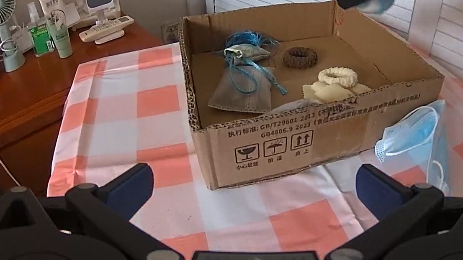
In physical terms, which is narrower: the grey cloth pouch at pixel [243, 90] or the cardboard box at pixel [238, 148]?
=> the grey cloth pouch
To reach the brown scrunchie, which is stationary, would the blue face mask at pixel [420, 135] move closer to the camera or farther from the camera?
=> farther
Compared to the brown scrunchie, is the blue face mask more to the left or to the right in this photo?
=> right
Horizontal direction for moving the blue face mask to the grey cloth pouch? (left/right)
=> left
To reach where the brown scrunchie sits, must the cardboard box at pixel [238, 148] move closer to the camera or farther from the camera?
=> farther
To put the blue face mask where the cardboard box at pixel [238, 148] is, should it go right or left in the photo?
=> left
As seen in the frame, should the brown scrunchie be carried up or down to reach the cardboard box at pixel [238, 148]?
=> down
